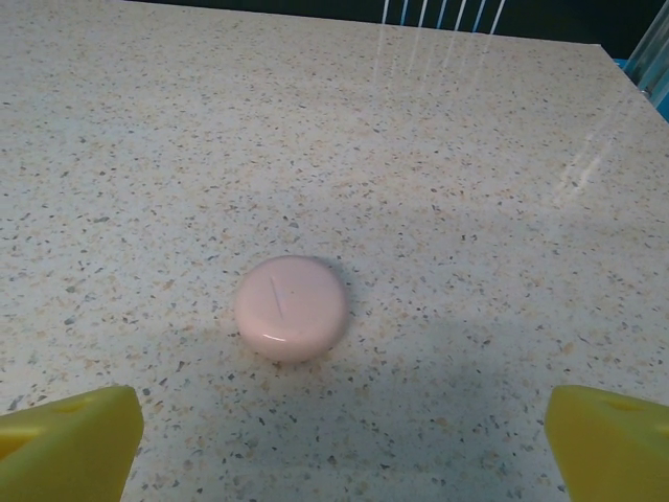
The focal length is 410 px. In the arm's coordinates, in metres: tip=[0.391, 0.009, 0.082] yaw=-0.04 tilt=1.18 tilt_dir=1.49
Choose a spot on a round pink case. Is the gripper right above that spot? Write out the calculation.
Round pink case: pixel (292, 307)
Going straight down, the gripper lands at: (322, 480)
Error right in the image ≈ -0.014 m
Error up in the image ≈ 0.059 m
Image right, in the arm's axes = (cos(yaw), sin(yaw)) = (cos(-0.04), sin(-0.04)) = (0.999, -0.040)
Image up, in the arm's axes = (-sin(yaw), cos(yaw)) = (0.040, 0.999)
Move = error right × image right + error up × image up = -0.014 × (0.999, -0.040) + 0.059 × (0.040, 0.999) = (-0.012, 0.060) m
Target = tip + move = (0.391, 0.009) + (-0.012, 0.060) = (0.379, 0.069) m
Distance to move = √((-0.012)² + 0.060²) = 0.061 m
Lined up (within 0.02 m)? 0.061 ≥ 0.02, so no
